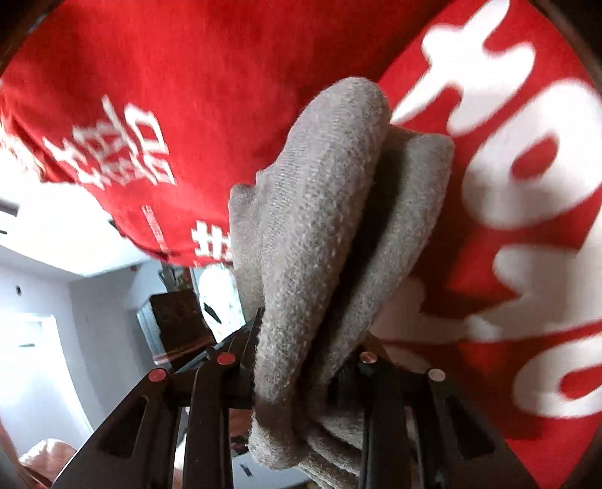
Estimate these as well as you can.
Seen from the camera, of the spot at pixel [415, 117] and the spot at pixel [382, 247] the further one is the spot at pixel [415, 117].
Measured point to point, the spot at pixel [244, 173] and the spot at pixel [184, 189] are 166 millimetres apart.
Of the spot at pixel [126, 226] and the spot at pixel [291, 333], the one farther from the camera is the spot at pixel [126, 226].
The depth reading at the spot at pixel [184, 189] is 408 millimetres.
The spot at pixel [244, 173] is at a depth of 326 millimetres.
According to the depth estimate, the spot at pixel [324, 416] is 85 millimetres from the camera.
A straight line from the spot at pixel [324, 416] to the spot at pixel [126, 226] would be 823 millimetres long.
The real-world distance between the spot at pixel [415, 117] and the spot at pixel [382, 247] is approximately 124 millimetres.
